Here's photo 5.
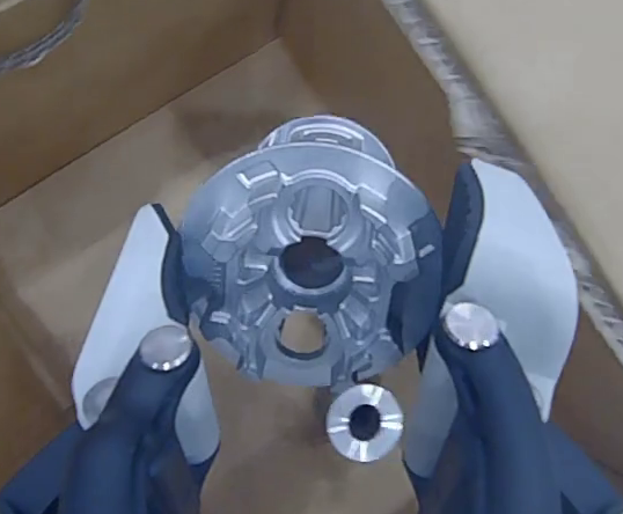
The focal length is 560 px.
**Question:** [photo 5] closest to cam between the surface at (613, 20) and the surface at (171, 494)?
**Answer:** the surface at (171, 494)

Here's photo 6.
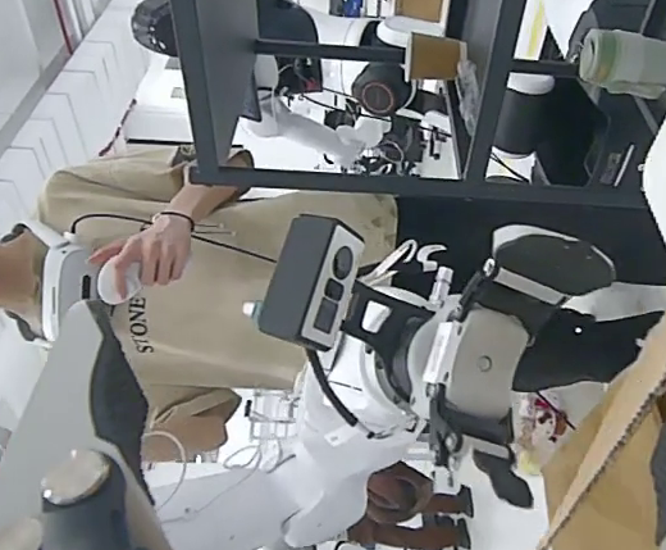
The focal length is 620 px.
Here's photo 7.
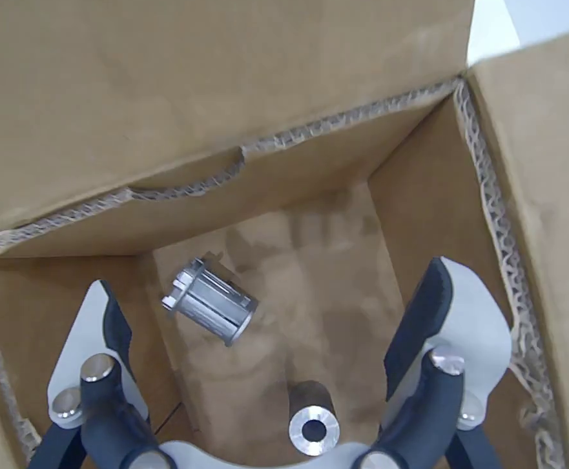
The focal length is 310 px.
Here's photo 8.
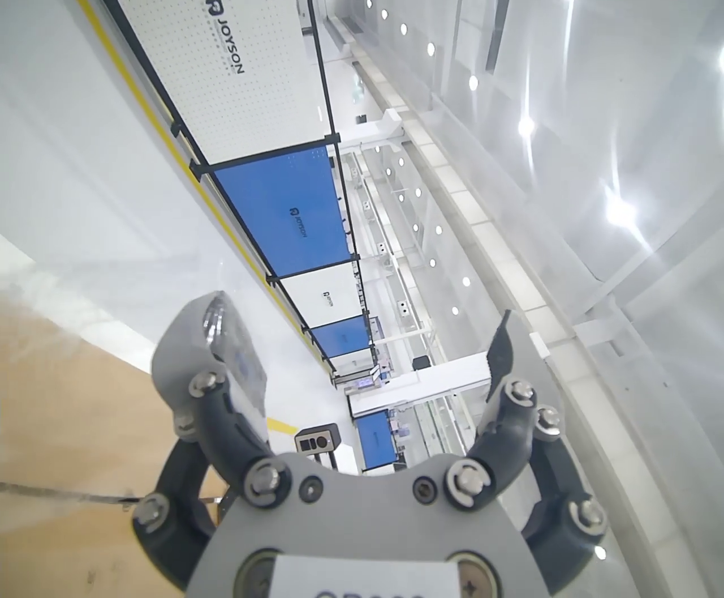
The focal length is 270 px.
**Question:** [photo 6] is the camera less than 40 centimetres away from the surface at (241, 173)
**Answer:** no

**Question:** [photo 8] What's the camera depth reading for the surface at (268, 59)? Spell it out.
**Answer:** one hundred sixty-two centimetres

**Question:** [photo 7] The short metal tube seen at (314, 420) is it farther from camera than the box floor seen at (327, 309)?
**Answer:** no

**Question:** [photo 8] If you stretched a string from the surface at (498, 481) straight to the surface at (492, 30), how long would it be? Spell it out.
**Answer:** six hundred thirty centimetres

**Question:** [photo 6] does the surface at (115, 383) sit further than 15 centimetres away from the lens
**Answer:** no

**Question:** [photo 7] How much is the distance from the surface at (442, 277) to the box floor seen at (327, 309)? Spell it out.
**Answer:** nineteen centimetres

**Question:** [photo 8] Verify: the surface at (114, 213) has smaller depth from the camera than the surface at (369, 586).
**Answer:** no

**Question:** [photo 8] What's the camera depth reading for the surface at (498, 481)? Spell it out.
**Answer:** six centimetres

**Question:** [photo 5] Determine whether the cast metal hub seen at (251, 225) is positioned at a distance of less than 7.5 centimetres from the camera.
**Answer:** no

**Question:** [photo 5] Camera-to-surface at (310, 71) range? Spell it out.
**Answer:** thirty-two centimetres

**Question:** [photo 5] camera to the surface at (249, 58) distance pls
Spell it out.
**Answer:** thirty-three centimetres

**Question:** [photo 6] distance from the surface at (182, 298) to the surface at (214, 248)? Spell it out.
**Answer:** eight centimetres

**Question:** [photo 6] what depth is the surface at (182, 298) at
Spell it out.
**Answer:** ninety-five centimetres

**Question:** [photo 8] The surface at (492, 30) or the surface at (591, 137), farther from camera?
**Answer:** the surface at (492, 30)

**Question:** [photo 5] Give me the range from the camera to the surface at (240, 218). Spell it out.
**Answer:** twelve centimetres

